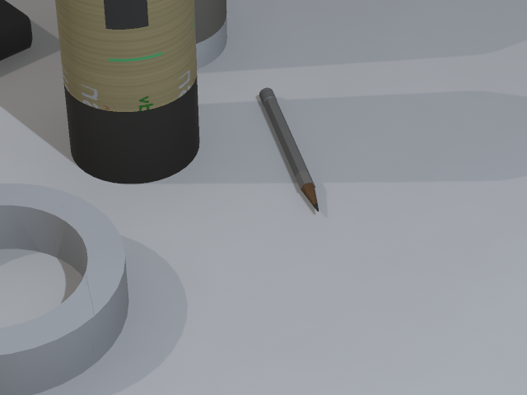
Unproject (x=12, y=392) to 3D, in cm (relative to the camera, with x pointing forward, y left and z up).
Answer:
(61.9, 9.6, -7.5)

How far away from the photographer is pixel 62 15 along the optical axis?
68.7 cm

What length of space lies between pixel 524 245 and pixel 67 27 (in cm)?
21.7

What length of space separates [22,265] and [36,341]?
77 mm

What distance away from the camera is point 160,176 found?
72.8 centimetres

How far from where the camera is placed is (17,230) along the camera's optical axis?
0.685 metres

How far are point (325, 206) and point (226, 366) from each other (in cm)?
10.9

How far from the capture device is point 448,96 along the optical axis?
2.554ft

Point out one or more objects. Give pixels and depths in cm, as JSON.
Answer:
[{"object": "pencil", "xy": [289, 146], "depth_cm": 73.7}]

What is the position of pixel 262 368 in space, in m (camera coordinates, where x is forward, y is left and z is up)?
(0.634, 0.000, -0.067)

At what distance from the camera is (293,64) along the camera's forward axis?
80.1 centimetres

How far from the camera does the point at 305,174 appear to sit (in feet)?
2.363

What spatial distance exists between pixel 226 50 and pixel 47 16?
3.93 inches

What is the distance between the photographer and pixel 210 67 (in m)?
0.799

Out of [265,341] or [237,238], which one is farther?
[237,238]

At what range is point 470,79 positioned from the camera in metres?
0.790

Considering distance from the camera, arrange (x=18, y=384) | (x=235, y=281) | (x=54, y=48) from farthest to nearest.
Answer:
(x=54, y=48) > (x=235, y=281) > (x=18, y=384)

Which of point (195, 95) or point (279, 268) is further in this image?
point (195, 95)
